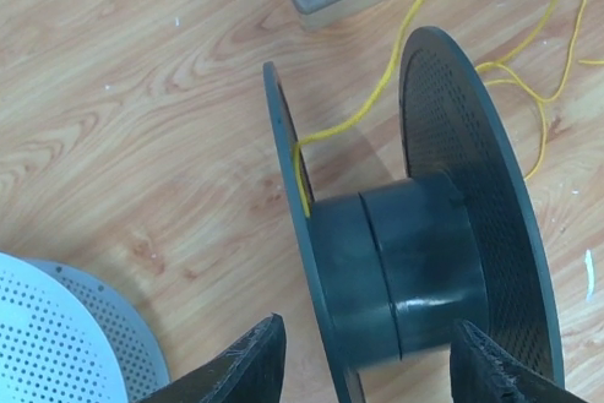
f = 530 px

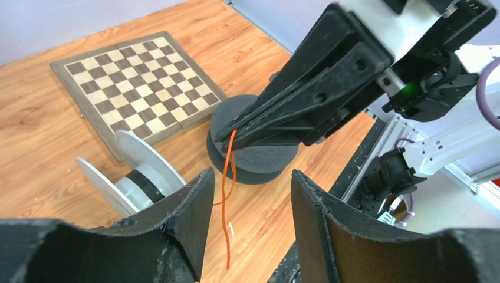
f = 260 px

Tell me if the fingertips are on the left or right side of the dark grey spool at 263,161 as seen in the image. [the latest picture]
Left.
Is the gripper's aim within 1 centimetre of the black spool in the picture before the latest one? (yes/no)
No.
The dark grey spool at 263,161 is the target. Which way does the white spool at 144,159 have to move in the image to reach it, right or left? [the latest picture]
Right.
